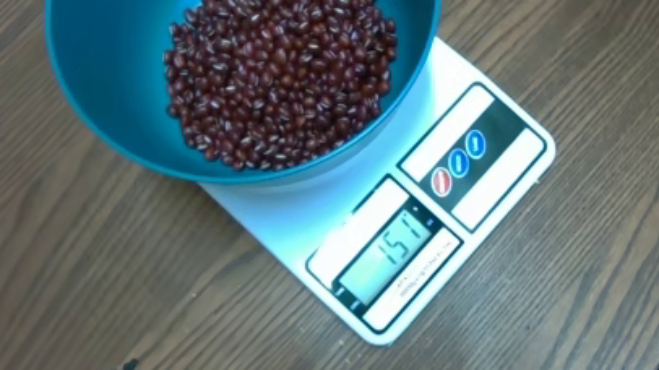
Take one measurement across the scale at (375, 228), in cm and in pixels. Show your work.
Physical size ≈ 15.1 cm
Opposite edges: (291, 271), (479, 72)
Apparent size = sqrt((479 - 291)^2 + (271 - 72)^2) = 274 px
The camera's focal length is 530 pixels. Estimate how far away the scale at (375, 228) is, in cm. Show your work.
Distance = focal length * physical size / apparent size = 530 * 15.1 / 274 = 29.2 cm
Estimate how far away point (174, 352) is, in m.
0.289
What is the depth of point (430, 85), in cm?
29.5
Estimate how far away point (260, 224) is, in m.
0.282
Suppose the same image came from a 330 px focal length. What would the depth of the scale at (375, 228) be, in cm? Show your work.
Distance = focal length * physical size / apparent size = 330 * 15.1 / 274 = 18.2 cm
